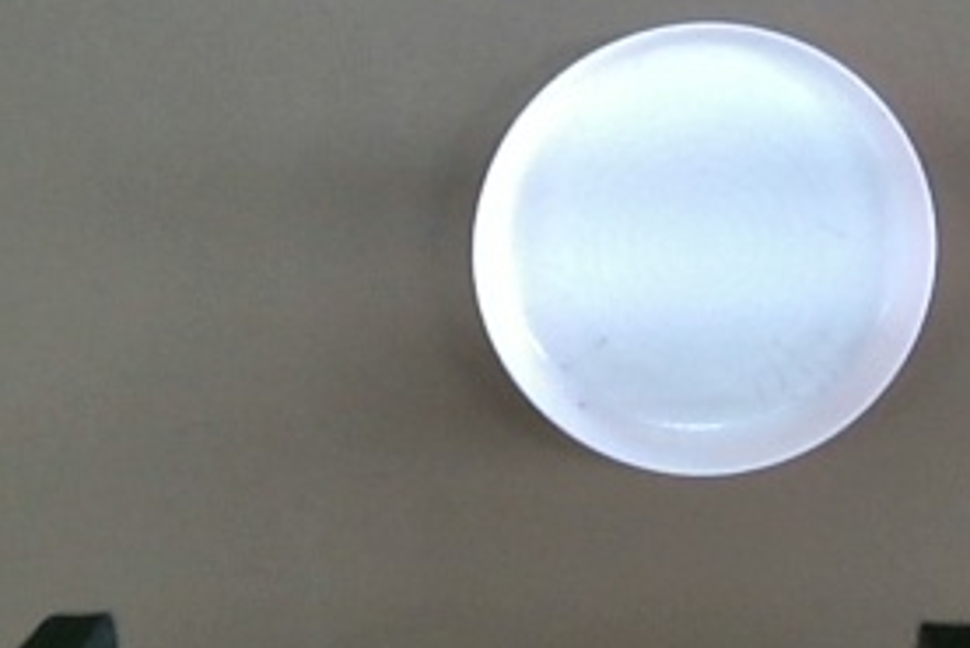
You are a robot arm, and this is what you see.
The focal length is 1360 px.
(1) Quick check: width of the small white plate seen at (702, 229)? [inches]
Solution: Just about 7.2 in.
